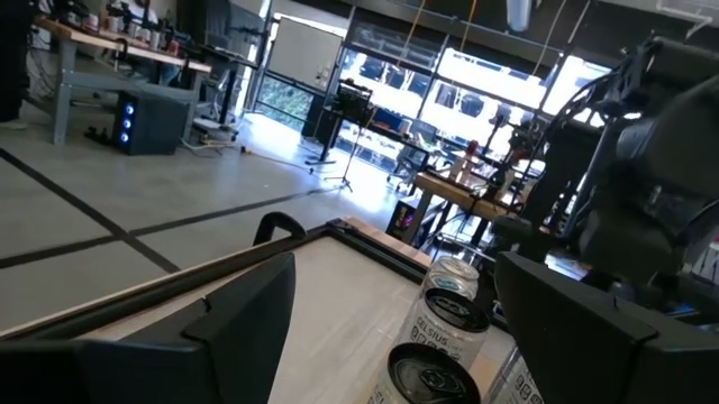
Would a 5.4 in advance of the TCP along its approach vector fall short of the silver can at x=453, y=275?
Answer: yes
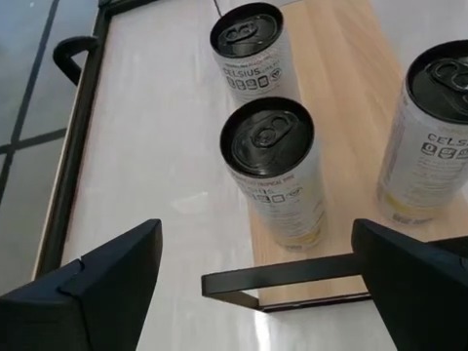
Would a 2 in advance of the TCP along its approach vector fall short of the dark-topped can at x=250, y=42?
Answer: yes
